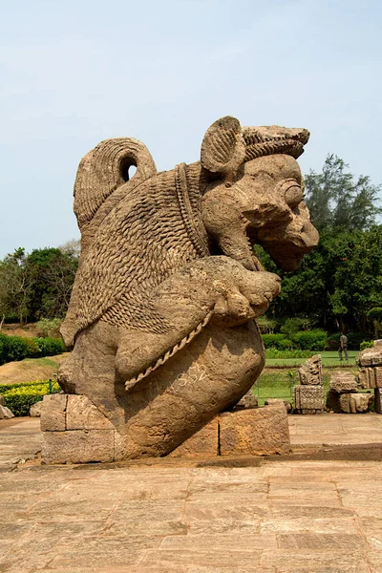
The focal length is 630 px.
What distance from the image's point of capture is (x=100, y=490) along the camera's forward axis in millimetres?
4352

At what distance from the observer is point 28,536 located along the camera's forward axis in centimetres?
343

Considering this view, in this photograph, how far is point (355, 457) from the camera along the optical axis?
16.5ft

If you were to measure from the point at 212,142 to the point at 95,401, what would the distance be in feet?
8.28

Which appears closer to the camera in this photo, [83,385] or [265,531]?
[265,531]

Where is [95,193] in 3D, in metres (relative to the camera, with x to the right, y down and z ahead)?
(-0.93, -0.92, 6.15)

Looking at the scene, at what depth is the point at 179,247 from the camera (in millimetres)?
5660

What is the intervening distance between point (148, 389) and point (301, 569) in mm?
2786

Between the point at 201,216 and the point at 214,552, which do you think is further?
the point at 201,216

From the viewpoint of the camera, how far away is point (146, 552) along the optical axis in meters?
3.09

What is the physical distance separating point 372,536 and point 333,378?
8.25 meters

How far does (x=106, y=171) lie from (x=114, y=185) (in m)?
0.17

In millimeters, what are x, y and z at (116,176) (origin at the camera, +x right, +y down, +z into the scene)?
(-728, -1085, 6152)

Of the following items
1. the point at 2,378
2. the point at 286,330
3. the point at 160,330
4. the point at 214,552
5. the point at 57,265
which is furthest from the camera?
the point at 57,265

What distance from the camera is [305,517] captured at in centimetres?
353

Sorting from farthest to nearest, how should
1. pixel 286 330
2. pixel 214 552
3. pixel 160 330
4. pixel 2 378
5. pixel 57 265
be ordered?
pixel 57 265 → pixel 286 330 → pixel 2 378 → pixel 160 330 → pixel 214 552

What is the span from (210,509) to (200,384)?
1.65 meters

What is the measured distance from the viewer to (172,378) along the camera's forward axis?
17.6 feet

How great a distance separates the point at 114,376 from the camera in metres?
5.52

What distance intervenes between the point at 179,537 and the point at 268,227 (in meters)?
3.29

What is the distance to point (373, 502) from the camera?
12.3 ft

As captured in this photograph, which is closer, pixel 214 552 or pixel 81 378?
pixel 214 552

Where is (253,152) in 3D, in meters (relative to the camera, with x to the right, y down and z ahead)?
(0.58, -1.24, 5.77)
